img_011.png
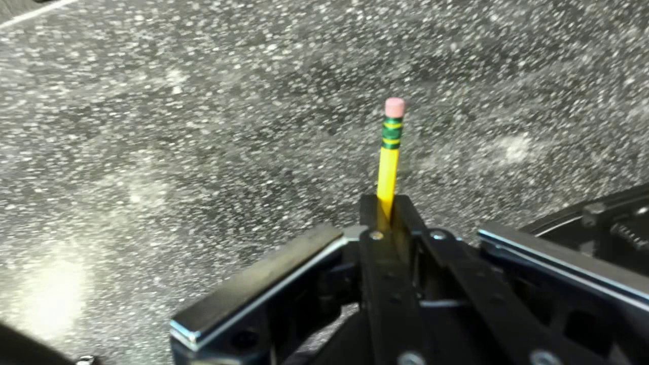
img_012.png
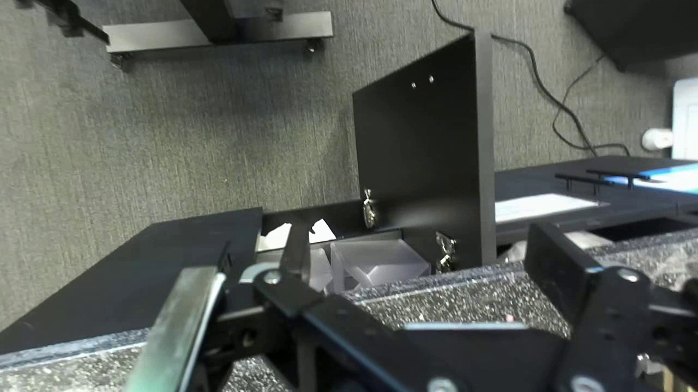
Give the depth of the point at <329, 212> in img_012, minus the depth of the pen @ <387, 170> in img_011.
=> 1.063m
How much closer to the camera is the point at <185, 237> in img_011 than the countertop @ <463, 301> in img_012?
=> 0.150m
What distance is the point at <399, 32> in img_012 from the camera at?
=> 1.276m
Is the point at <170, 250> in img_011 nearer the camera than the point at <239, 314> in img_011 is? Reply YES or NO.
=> NO
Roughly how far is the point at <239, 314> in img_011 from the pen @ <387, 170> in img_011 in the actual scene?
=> 0.086m
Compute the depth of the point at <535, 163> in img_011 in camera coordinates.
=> 0.307m
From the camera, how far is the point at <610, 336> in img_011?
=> 0.095m
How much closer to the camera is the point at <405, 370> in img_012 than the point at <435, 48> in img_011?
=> 0.173m
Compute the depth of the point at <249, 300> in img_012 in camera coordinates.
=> 0.114m
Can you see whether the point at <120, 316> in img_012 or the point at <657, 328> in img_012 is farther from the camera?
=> the point at <120, 316> in img_012
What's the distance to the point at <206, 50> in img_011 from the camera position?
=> 0.233m
